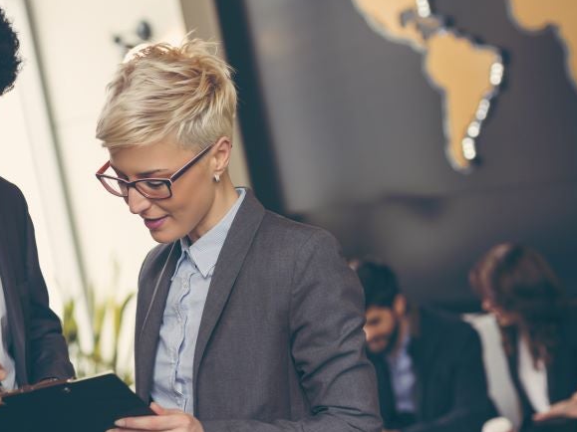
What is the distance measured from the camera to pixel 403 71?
4.42 meters

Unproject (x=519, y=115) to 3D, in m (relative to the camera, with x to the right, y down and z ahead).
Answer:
(0.94, -0.41, 4.10)

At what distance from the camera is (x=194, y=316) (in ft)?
6.09

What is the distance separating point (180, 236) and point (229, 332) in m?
0.20

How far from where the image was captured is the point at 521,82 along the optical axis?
161 inches

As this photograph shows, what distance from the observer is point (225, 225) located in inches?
73.3

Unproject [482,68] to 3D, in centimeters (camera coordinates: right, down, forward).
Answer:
(81, -61, 417)

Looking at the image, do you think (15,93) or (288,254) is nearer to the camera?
(288,254)

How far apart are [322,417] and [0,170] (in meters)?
4.52

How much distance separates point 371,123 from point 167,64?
2.85 meters

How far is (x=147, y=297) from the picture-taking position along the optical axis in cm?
201

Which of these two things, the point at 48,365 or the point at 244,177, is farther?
the point at 244,177

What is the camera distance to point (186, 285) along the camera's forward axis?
1.90 metres

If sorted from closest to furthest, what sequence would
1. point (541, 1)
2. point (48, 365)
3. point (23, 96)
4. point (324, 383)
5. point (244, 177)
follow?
point (324, 383) → point (48, 365) → point (541, 1) → point (244, 177) → point (23, 96)

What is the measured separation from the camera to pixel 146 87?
175cm

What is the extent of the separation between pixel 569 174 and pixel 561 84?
14.2 inches

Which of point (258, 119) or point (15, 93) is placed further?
point (15, 93)

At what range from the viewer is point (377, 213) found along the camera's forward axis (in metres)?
4.66

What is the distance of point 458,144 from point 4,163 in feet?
9.29

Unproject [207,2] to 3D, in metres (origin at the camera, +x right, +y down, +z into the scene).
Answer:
(-0.39, -1.03, 4.86)

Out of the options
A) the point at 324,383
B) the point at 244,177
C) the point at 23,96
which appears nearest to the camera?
the point at 324,383

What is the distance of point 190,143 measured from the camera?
1778mm

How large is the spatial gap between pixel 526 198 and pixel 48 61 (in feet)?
9.84
